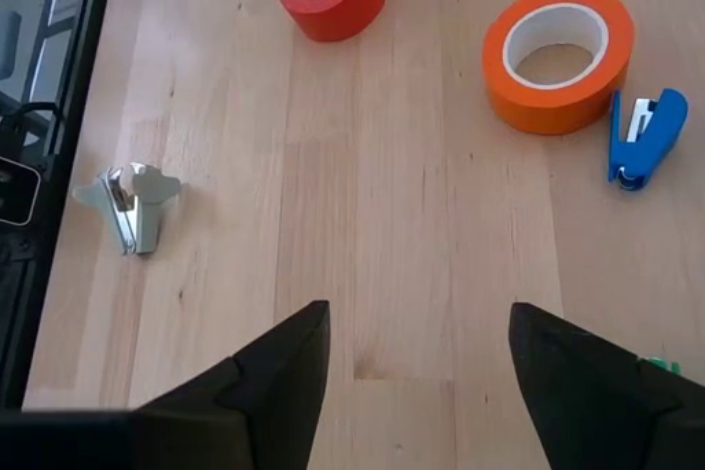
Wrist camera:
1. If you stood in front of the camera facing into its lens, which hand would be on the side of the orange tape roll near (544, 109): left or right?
left
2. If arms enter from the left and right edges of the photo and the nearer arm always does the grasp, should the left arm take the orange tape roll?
no
